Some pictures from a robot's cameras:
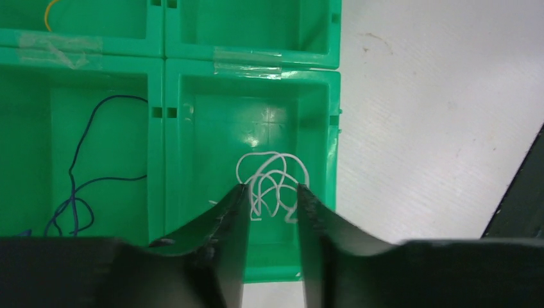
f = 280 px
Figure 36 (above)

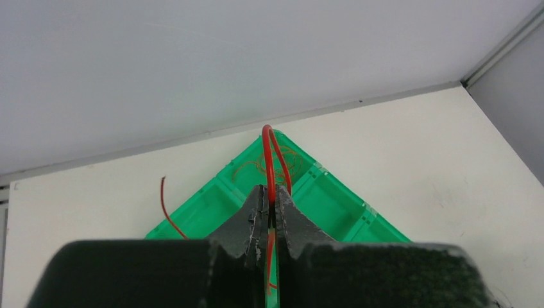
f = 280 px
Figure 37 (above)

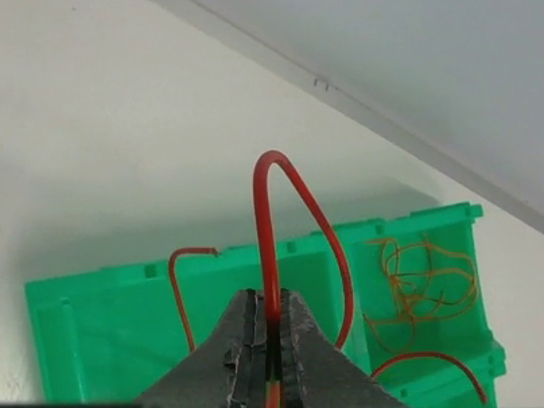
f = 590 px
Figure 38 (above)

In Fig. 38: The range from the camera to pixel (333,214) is 473 mm.
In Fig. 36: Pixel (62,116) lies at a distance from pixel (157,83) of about 124 mm.
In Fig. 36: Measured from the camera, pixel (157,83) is 178 mm away.
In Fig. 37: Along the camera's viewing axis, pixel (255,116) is 624 mm out.
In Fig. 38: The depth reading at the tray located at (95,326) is 365 mm.
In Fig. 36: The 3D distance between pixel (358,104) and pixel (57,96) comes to 276 mm.
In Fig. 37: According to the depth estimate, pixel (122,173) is 542 mm from the camera.
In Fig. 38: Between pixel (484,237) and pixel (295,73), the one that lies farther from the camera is pixel (484,237).
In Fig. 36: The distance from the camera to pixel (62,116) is 237 mm.
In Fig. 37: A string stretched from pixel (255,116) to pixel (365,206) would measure 300 mm.
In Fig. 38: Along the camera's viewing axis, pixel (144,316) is 382 mm out.
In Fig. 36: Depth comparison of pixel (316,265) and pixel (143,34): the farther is pixel (143,34).
